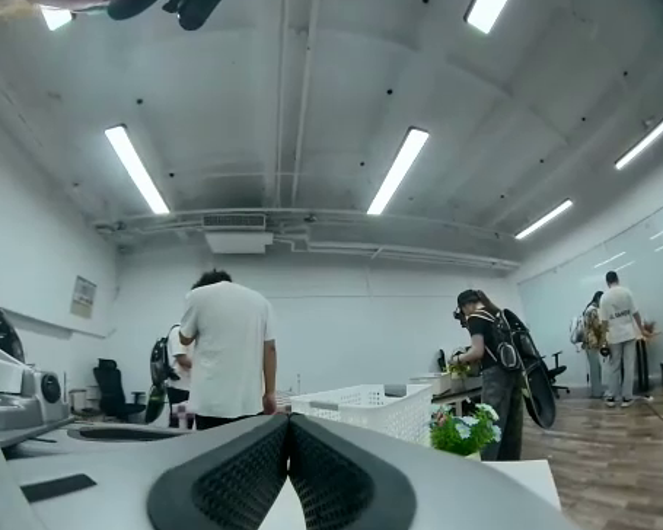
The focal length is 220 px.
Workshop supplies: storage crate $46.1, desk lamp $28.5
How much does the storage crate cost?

The storage crate costs $46.1.

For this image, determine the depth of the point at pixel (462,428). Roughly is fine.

0.4 meters.

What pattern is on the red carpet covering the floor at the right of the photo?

It isn't red carpet; the floor looks like brown wood.

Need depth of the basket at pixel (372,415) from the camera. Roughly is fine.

0.3 meters.

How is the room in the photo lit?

It is lit by long, bright tube-style lights on the ceiling.

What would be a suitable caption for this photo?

People stand around a bright room with white walls, seen from a low wide-angle robot camera.

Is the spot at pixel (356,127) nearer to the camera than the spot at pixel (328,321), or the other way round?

The spot at pixel (356,127).

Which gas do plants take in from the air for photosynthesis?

Carbon dioxide

